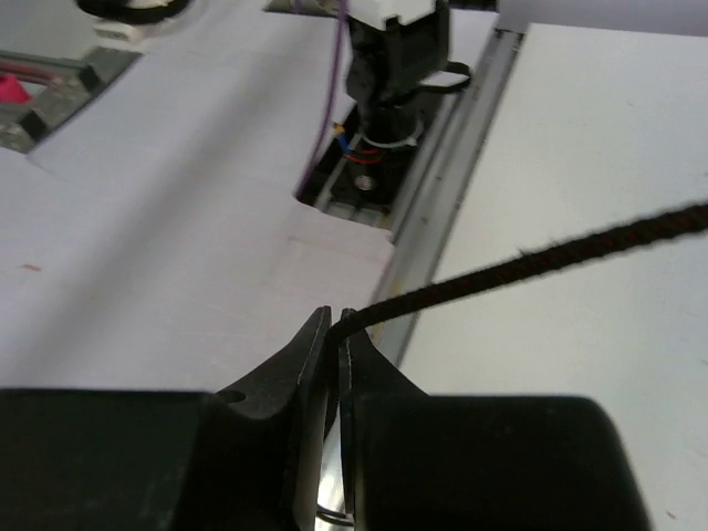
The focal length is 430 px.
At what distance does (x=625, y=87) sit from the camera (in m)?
0.488

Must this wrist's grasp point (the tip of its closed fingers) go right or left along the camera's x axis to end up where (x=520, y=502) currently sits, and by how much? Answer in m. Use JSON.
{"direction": "right", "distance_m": 0.017}

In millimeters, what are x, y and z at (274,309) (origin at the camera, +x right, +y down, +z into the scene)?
(-69, 32, 375)

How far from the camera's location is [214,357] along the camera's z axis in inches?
13.94

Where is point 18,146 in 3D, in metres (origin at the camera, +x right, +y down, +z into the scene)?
(-0.438, -0.164, 0.558)

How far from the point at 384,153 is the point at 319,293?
0.176m

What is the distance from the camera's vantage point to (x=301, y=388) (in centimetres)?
8.0

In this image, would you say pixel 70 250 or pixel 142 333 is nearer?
pixel 142 333

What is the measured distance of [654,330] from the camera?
1.065 ft

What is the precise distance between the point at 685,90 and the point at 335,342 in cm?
56.3

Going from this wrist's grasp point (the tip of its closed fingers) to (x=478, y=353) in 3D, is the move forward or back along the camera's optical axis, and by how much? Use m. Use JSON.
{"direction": "forward", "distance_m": 0.182}

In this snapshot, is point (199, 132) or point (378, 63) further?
point (199, 132)

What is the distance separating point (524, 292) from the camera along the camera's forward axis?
0.356 metres

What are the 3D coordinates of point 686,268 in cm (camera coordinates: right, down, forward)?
(27.2, -0.3, 35.1)

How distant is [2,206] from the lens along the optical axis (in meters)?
0.502

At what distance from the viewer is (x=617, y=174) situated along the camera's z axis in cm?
41.7

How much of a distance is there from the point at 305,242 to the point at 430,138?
191 mm

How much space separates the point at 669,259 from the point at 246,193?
0.400 m

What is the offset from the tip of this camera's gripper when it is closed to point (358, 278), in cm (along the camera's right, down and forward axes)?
(1.0, -1.1, 23.3)

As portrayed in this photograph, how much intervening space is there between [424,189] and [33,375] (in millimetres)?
395

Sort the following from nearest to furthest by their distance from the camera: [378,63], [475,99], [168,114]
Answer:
1. [378,63]
2. [475,99]
3. [168,114]

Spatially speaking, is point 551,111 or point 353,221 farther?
point 551,111

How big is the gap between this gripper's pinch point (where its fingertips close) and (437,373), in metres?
0.199

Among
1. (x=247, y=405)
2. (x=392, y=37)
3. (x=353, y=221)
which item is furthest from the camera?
(x=353, y=221)

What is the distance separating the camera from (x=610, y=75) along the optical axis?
50.5cm

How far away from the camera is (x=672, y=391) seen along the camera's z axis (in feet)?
0.978

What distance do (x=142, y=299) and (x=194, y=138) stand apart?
231 mm
